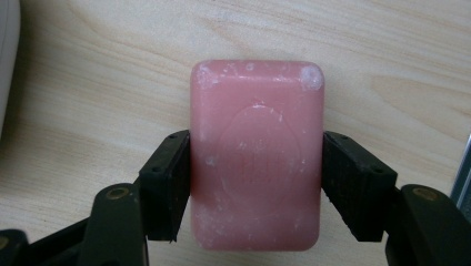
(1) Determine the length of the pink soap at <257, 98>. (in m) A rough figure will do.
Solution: 0.06 m
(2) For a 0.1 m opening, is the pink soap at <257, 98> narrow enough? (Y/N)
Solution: Y
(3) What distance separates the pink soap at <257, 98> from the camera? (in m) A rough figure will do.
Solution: 0.08 m
